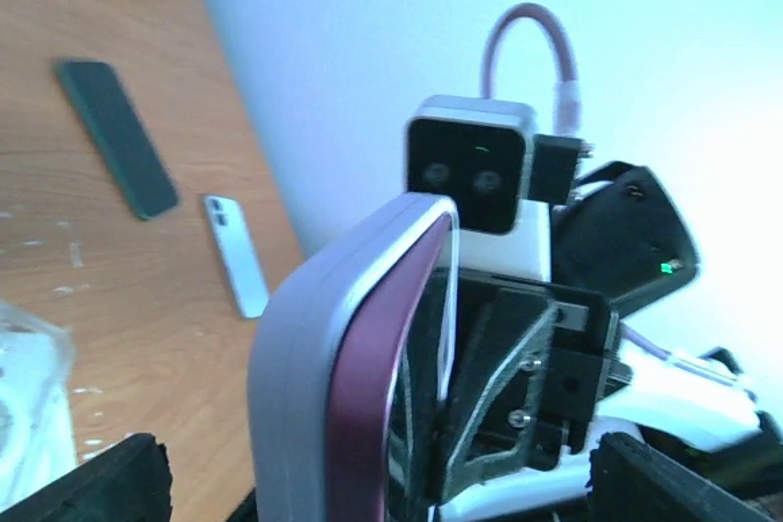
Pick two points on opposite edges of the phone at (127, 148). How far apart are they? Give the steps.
Real span ≈ 14.8 cm
Edges: (78, 60), (163, 212)
Apparent span = √((163 - 78)² + (212 - 60)²) = 174 px
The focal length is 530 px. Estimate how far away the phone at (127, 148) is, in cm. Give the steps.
Depth = focal length · real span / apparent span = 530 · 14.8 / 174 = 45.1 cm
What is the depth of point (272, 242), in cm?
72.0
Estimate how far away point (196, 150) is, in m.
0.61
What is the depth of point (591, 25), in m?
0.71
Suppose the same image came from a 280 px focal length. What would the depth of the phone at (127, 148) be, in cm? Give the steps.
Depth = focal length · real span / apparent span = 280 · 14.8 / 174 = 23.8 cm
